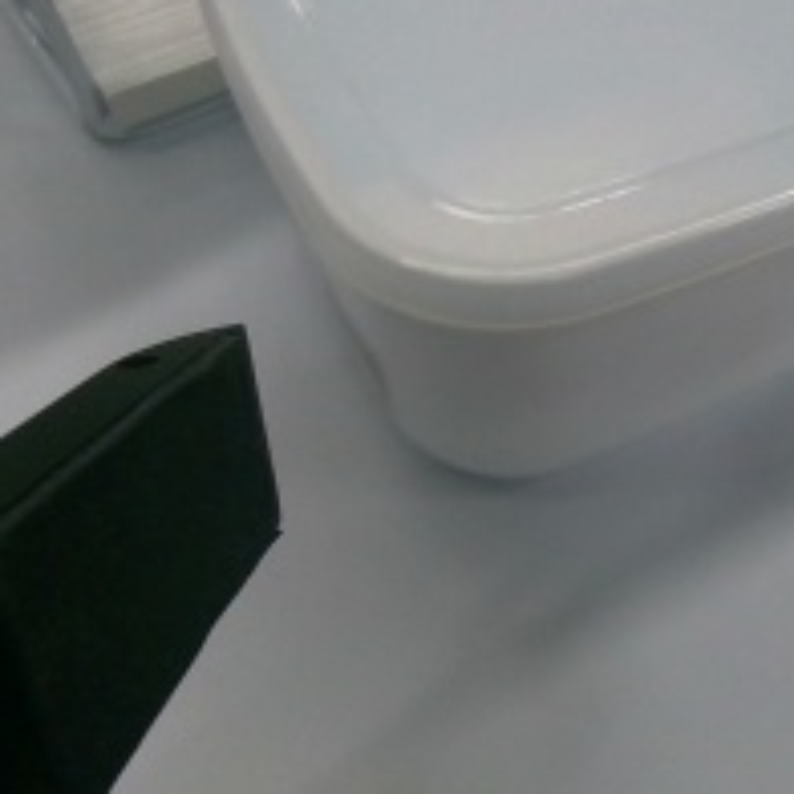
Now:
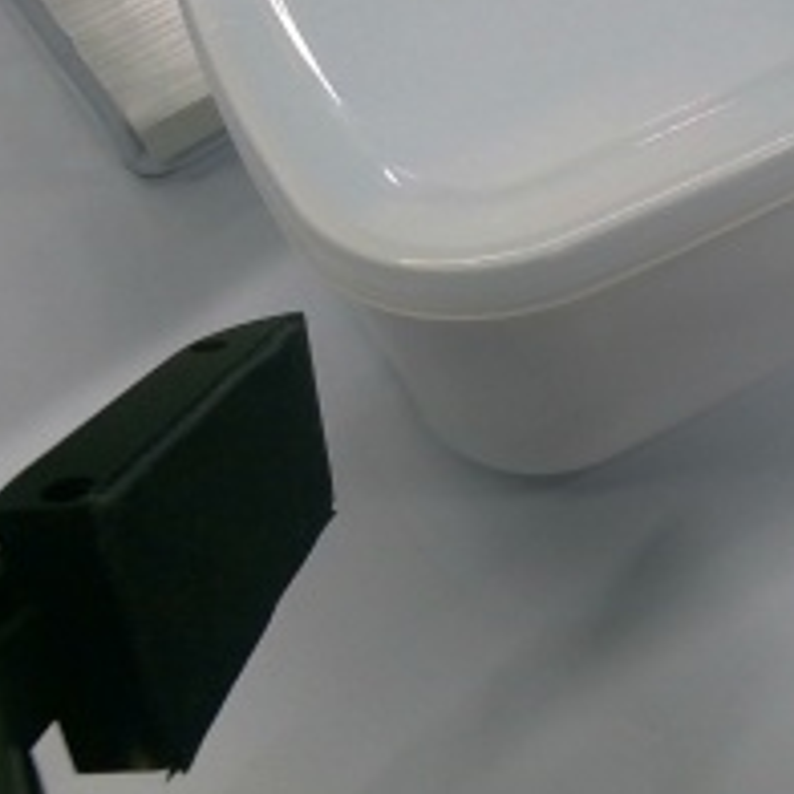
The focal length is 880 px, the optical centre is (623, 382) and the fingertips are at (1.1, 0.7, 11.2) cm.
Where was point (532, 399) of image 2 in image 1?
[510, 405]
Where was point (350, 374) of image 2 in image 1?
[312, 362]
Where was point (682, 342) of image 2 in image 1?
[650, 368]
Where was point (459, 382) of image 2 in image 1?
[445, 384]
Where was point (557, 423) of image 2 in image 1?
[527, 430]
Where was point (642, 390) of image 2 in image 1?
[607, 408]
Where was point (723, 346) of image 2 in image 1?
[682, 375]
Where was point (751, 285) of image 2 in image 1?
[716, 323]
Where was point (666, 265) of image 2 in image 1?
[649, 298]
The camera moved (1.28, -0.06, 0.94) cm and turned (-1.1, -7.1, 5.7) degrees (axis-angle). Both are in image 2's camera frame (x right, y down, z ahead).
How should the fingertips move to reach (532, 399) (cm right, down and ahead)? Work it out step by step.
In image 1: (510, 405)
Lens distortion: small
Corrected for the turn = (510, 405) rotated by (1.1, 7.1, -5.7) degrees = (621, 394)
Disparity in x = 621 - 532 = 89 px
Pixels from centre = 621 - 623 = -2 px
Depth = (focal length · move right - pixels from centre · move ahead) / disparity = (880 · 1.28 - (-2) · 0.94) / 89 = (1126.4 - (-1.88)) / 89 = 1128.28 / 89 = 12.7 cm
Right of the camera = (x - centre x) · depth / focal length = (532 - 623) · 12.7 / 880 = -1.3 cm
Down from the camera = (y - centre y) · depth / focal length = (399 - 382) · 12.7 / 880 = 0.2 cm
Offset = (right, down, depth) - fingertips = (-1.3, 0.2, 12.7) - (1.1, 0.7, 11.2) = (-2.4, -0.5, 1.5) cm
Is that point where the fingertips would close? no
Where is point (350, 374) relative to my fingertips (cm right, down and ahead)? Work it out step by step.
In image 1: (312, 362)
Lens distortion: small
Corrected for the turn = (312, 362) rotated by (1.1, 7.1, -5.7) degrees = (429, 371)
Disparity in x = 429 - 350 = 79 px
Pixels from centre = 429 - 623 = -194 px
Depth = (focal length · move right - pixels from centre · move ahead) / disparity = (880 · 1.28 - (-194) · 0.94) / 79 = (1126.4 - (-182.36)) / 79 = 1308.76 / 79 = 16.6 cm
Right of the camera = (x - centre x) · depth / focal length = (350 - 623) · 16.6 / 880 = -5.1 cm
Down from the camera = (y - centre y) · depth / focal length = (374 - 382) · 16.6 / 880 = -0.2 cm
Offset = (right, down, depth) - fingertips = (-5.1, -0.2, 16.6) - (1.1, 0.7, 11.2) = (-6.2, -0.9, 5.4) cm
Is that point where the fingertips would close? no
